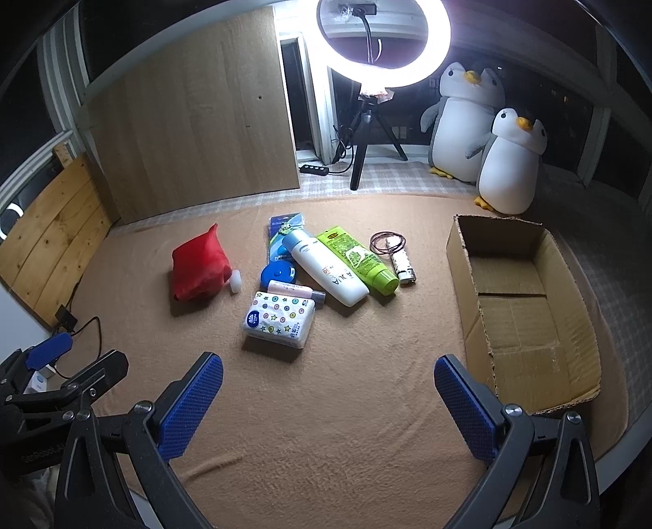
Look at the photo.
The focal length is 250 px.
Which sits further from the lens, the tripod at (x=362, y=140) or the red pouch at (x=198, y=265)?

The tripod

Which sits further from the lens, the tissue pack at (x=279, y=320) or pixel (x=396, y=467)?

The tissue pack at (x=279, y=320)

Which sits further from the lens, pixel (x=252, y=445) or the green tube at (x=359, y=259)?

The green tube at (x=359, y=259)

Which sits further from the lens, the blue round tin at (x=279, y=272) or pixel (x=302, y=430)?

The blue round tin at (x=279, y=272)

Which sits further from the lens, the white bottle at (x=326, y=267) or pixel (x=249, y=427)?

The white bottle at (x=326, y=267)

